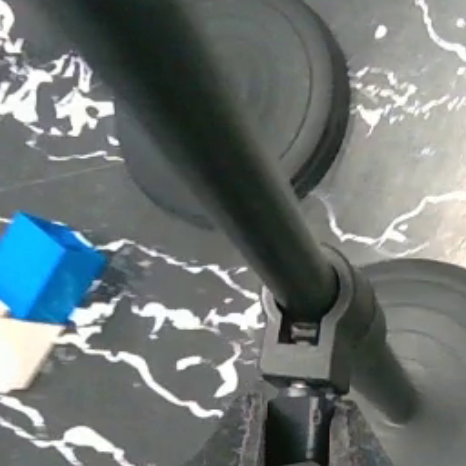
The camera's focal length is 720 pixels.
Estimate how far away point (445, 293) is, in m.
0.286
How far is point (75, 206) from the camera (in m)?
0.349
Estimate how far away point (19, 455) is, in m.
0.350
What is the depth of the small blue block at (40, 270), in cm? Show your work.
Actual size ≈ 4.9 cm
Edges: (12, 316), (67, 228)
Apparent size = √((67 − 12)² + (316 − 228)²) = 104 px
Distance = focal length × actual size ÷ apparent size = 720 × 4.9 ÷ 104 = 33.9 cm
